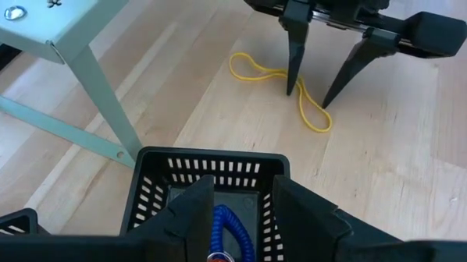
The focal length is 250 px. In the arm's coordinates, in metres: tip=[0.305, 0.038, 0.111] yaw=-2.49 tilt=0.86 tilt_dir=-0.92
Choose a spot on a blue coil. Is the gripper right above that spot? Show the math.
Blue coil: pixel (226, 219)
Spot straight below the gripper: (231, 231)
Offset right in the picture ≈ -0.004 m
Offset up in the picture ≈ 0.009 m
Picture right, in the arm's axes = (cos(yaw), sin(yaw)) = (cos(-2.49), sin(-2.49)) = (-0.795, -0.606)
Picture up, in the arm's axes = (-sin(yaw), cos(yaw)) = (0.606, -0.795)
Move = offset right × picture right + offset up × picture up = -0.004 × (-0.795, -0.606) + 0.009 × (0.606, -0.795) = (0.009, -0.005) m
New position = tip + move = (0.305, 0.038) + (0.009, -0.005) = (0.314, 0.033) m
Length of the move = √(0.009² + (-0.005)²) = 0.010 m
Lined up (within 0.02 m)? 0.010 < 0.02, so yes
